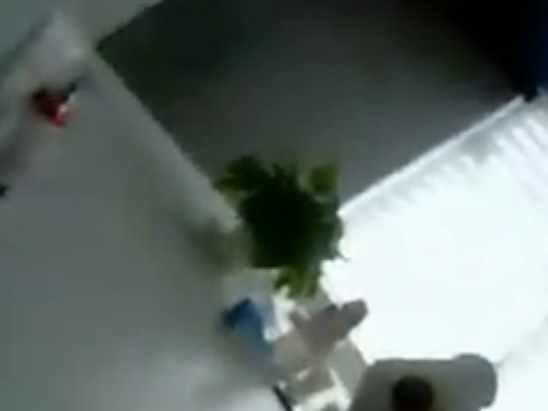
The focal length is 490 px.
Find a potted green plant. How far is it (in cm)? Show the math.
Location: (284, 203)
Edge pixels: (274, 161), (291, 295)
Span in pixels = sqrt((291 - 274)**2 + (295 - 161)**2) = 135 px
Actual span ~ 34.4 cm
Depth = focal length * actual span / span in pixels = 490 * 34.4 / 135 = 124.9 cm
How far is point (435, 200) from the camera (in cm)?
263.7
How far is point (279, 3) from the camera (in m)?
3.305
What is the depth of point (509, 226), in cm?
250.7
